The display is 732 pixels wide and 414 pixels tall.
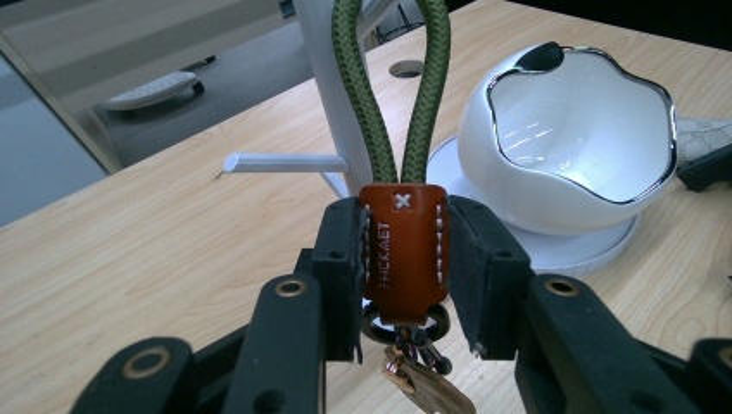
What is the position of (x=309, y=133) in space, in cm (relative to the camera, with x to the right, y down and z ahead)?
(-6.3, -8.3, 42.2)

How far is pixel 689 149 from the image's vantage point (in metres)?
0.293

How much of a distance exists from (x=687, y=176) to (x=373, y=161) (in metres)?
0.303

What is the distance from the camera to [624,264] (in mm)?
257

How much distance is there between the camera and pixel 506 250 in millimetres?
77

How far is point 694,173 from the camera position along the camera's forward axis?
0.281 meters

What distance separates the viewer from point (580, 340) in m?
0.058

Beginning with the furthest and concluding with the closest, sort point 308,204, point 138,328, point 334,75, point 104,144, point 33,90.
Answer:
point 104,144 > point 33,90 > point 308,204 > point 138,328 > point 334,75

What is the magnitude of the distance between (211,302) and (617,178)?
30.4cm

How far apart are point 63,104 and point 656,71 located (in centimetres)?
155.0

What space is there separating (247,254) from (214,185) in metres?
0.108

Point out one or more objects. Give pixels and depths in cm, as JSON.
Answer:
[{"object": "brown leather tag", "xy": [403, 250], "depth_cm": 9.5}, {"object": "short white peg", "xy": [285, 161], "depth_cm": 13.6}]

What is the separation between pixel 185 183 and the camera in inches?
15.49

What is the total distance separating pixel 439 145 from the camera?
0.351 meters

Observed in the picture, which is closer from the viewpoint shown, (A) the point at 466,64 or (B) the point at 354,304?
(B) the point at 354,304

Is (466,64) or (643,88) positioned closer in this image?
(643,88)

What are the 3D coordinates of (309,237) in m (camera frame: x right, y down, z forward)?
(-0.047, 0.025, 0.316)

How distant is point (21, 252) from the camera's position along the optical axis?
0.358m
